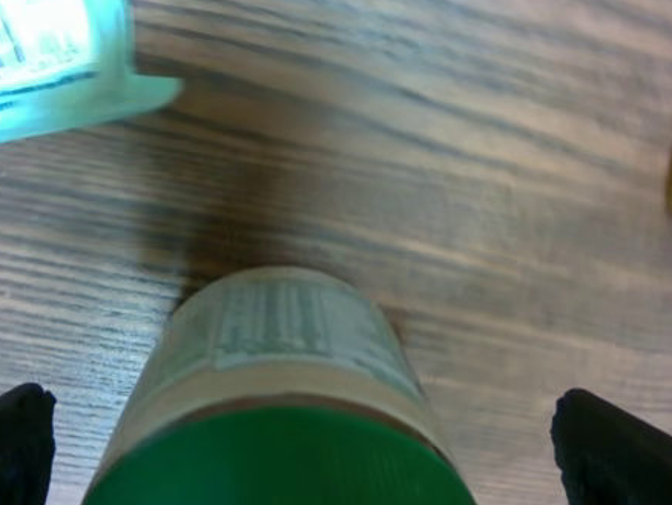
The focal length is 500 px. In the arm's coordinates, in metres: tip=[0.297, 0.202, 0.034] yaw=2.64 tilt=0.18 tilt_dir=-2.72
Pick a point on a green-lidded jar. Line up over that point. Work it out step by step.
Green-lidded jar: pixel (278, 416)
Spot straight below the gripper: (300, 316)
Gap right in the image ~ -0.007 m
Gap up in the image ~ 0.017 m (as if seen from straight overhead; perspective puts the point's pixel below the landing spot)
Image right, in the arm's axes = (cos(yaw), sin(yaw)) = (cos(2.64), sin(2.64)) = (-0.877, 0.481)
Image up, in the arm's axes = (-sin(yaw), cos(yaw)) = (-0.481, -0.877)
Move = gap right * image right + gap up * image up = -0.007 * (-0.877, 0.481) + 0.017 * (-0.481, -0.877) = (-0.002, -0.018) m
Goal = tip + move = (0.297, 0.202) + (-0.002, -0.018) = (0.295, 0.184) m
Length of the move = sqrt((-0.002)**2 + (-0.018)**2) = 0.018 m
Lined up before moving (within 0.02 m)? 0.018 < 0.02, so yes
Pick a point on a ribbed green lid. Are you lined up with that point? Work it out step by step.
Ribbed green lid: pixel (275, 456)
Spot straight below the gripper: (300, 316)
Gap right in the image ~ -0.008 m
Gap up in the image ~ 0.014 m (as if seen from straight overhead; perspective puts the point's pixel below the landing spot)
Image right, in the arm's axes = (cos(yaw), sin(yaw)) = (cos(2.64), sin(2.64)) = (-0.877, 0.481)
Image up, in the arm's axes = (-sin(yaw), cos(yaw)) = (-0.481, -0.877)
Move = gap right * image right + gap up * image up = -0.008 * (-0.877, 0.481) + 0.014 * (-0.481, -0.877) = (0.000, -0.016) m
Goal = tip + move = (0.297, 0.202) + (0.000, -0.016) = (0.297, 0.186) m
Length of the move = sqrt(0.000**2 + (-0.016)**2) = 0.016 m
Lined up (within 0.02 m)? 0.016 < 0.02, so yes
